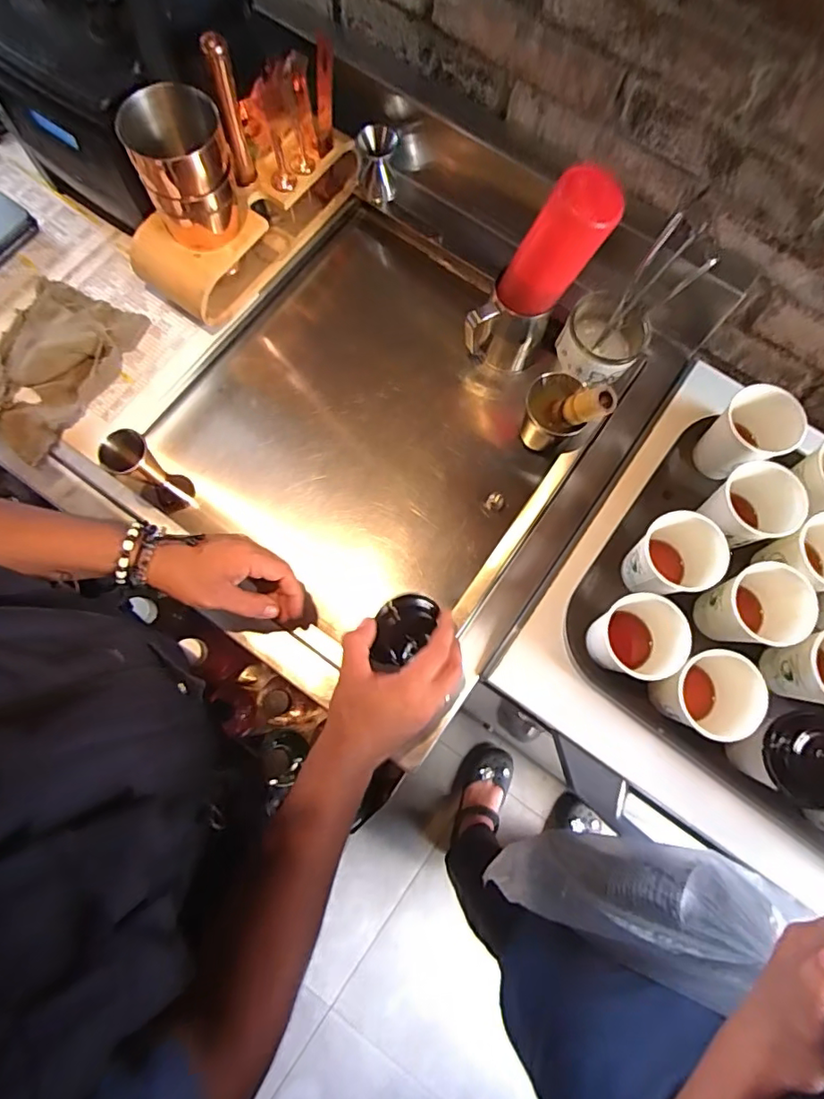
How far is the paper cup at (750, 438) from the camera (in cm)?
58.1
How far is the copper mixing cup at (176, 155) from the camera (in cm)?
55.2
